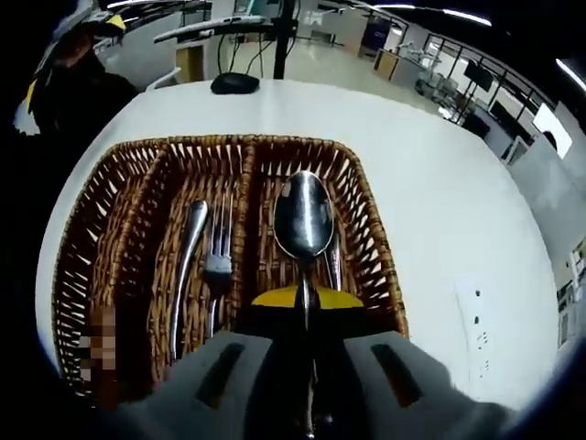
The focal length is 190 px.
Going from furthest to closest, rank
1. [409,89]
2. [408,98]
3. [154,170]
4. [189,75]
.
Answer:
[409,89], [408,98], [189,75], [154,170]

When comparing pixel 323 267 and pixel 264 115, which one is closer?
pixel 323 267

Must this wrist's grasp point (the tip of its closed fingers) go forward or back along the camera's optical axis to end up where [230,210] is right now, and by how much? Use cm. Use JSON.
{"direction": "forward", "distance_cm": 2.6}

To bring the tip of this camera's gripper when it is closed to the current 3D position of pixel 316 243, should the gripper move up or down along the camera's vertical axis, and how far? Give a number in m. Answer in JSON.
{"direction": "up", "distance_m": 0.027}

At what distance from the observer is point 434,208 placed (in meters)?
0.20

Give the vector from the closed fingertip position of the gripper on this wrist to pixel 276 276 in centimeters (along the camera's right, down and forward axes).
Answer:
(-3.0, -0.4, 0.2)

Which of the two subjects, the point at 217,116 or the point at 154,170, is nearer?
the point at 154,170

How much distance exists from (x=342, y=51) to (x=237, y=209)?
6569 mm

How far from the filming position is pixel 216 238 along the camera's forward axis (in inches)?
5.39

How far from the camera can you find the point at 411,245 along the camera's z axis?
16.2cm

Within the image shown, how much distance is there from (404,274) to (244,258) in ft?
0.43

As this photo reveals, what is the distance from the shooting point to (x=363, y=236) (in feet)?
0.43

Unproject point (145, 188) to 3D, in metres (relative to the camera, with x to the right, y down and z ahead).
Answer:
(-0.117, -0.011, 0.107)

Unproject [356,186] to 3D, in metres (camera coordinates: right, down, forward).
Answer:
(0.039, -0.013, 0.139)

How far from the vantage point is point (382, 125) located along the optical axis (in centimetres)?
30.7

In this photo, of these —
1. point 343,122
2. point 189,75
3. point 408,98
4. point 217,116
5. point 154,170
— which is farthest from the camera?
point 408,98

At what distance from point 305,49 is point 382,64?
7.734 feet

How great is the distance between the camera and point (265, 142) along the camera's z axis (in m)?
0.14

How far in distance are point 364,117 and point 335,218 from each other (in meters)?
0.24

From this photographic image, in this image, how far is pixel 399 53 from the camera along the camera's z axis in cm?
357.4

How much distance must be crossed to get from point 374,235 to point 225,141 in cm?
13.0

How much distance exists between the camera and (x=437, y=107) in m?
3.56

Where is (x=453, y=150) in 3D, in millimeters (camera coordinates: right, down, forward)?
(335, -119, 325)

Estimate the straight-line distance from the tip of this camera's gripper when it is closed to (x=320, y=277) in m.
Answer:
0.005

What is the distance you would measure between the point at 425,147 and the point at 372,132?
0.12 m

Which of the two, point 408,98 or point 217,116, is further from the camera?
point 408,98

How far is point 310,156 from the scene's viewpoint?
16.0 cm
